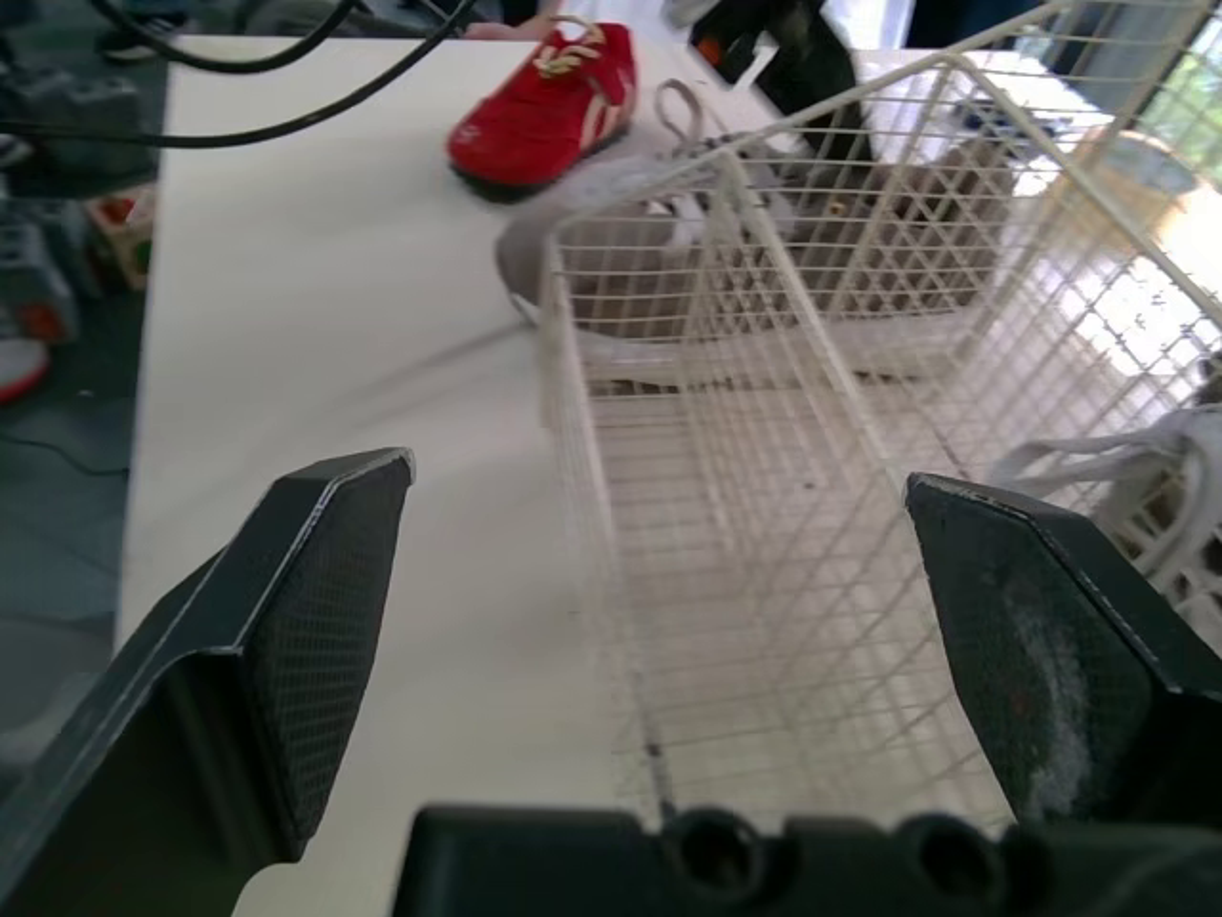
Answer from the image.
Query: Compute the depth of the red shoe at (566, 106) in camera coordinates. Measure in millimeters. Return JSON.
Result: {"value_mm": 467}
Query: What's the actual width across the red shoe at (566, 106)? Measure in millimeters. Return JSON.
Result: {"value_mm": 69}
